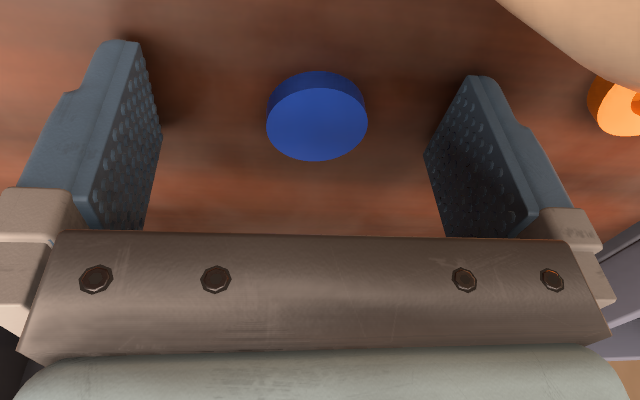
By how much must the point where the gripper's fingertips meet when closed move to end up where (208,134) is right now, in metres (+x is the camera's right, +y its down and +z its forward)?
(-0.036, 0.006, 0.013)

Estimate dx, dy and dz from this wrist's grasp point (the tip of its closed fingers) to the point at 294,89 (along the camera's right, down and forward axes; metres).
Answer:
(-0.003, -0.003, -0.009)

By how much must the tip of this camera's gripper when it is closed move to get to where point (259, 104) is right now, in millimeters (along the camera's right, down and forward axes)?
(-16, -2, 3)

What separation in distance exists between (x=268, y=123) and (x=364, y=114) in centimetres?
3.2

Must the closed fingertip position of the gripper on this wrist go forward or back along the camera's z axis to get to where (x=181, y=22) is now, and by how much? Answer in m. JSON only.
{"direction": "back", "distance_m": 0.022}

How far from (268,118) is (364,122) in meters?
0.032

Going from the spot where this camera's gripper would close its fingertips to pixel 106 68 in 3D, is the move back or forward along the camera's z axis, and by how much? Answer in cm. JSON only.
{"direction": "back", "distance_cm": 3.3}

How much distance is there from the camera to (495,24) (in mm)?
112

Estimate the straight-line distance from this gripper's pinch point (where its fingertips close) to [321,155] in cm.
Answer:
2.1

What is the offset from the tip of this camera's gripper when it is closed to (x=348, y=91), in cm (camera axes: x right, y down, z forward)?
(1.3, -0.3, -0.7)

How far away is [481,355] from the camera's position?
0.063 meters

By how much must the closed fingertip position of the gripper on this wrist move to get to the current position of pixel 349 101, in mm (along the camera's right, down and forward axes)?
(14, -1, -6)

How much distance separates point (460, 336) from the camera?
0.209ft

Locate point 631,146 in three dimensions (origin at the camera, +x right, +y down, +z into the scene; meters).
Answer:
(0.130, -0.022, 0.163)

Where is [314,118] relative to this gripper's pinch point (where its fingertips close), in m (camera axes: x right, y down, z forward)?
(0.003, 0.004, -0.001)

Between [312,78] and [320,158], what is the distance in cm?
3.3

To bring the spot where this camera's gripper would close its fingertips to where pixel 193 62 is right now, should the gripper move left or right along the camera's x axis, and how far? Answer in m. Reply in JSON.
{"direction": "left", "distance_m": 0.033}

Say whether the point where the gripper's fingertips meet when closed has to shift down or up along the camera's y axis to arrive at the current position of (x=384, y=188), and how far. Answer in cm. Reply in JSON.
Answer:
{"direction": "down", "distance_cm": 2.5}

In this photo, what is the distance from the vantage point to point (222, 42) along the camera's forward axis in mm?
111

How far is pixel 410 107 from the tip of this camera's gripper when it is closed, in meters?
0.037
